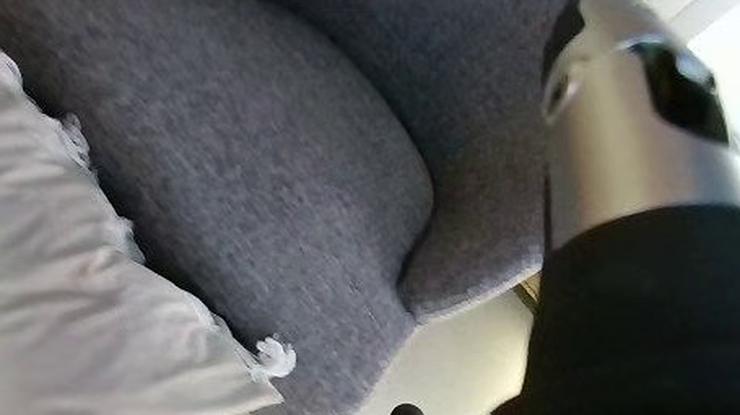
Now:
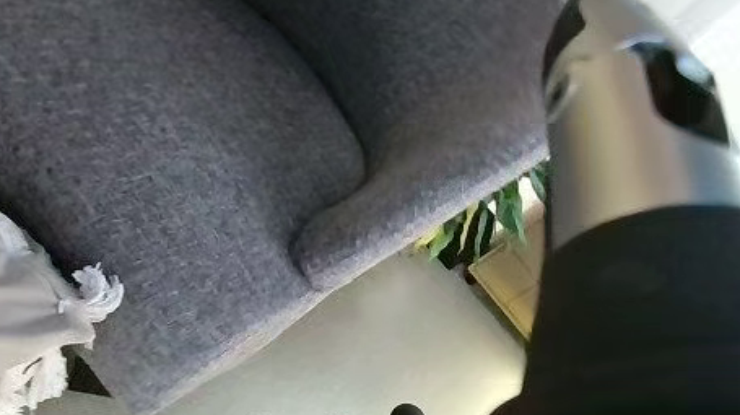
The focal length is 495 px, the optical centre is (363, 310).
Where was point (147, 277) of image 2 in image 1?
[311, 341]
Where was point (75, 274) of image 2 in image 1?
[258, 344]
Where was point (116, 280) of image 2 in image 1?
[289, 347]
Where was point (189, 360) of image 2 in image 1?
[347, 408]
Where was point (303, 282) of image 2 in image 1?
[411, 319]
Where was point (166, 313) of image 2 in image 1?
[329, 371]
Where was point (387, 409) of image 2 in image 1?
[435, 395]
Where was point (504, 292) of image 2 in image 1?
hidden
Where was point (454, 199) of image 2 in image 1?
hidden
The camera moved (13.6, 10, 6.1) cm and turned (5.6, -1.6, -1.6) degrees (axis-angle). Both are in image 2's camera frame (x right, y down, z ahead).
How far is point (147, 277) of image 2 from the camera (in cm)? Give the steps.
Match in image 1: (311, 341)
Lens distortion: small
Corrected for the turn = (311, 341) rotated by (-5.6, 1.6, 1.6) degrees = (323, 389)
Parallax in x = 323 - 147 = 176 px
Pixels from centre = 323 - 363 = -40 px
Depth = (focal length * move right - pixels from centre * move ahead) / parallax = (495 * 13.6 - (-40) * 6.1) / 176 = (6732 - (-244)) / 176 = 6976 / 176 = 39.6 cm
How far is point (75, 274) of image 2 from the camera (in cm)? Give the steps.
Match in image 1: (258, 344)
Lens distortion: small
Corrected for the turn = (258, 344) rotated by (-5.6, 1.6, 1.6) degrees = (270, 390)
Parallax in x = 270 - 75 = 195 px
Pixels from centre = 270 - 363 = -93 px
Depth = (focal length * move right - pixels from centre * move ahead) / parallax = (495 * 13.6 - (-93) * 6.1) / 195 = (6732 - (-567.3)) / 195 = 7299.3 / 195 = 37.4 cm
